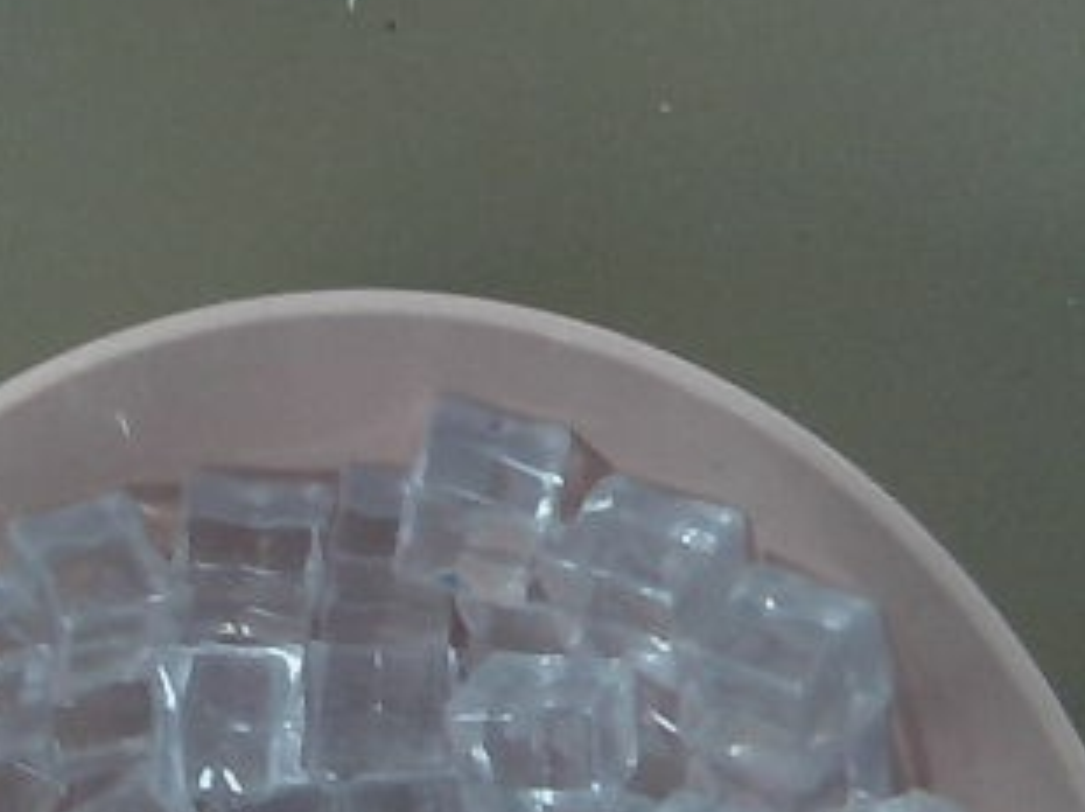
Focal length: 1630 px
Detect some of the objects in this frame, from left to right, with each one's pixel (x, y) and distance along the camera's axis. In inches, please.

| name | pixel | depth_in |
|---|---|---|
| clear plastic cube | [96, 565] | 10.1 |
| clear plastic cube | [229, 715] | 10.0 |
| clear plastic cube | [365, 708] | 10.0 |
| clear plastic cube | [488, 484] | 9.7 |
| clear plastic cube | [782, 677] | 9.3 |

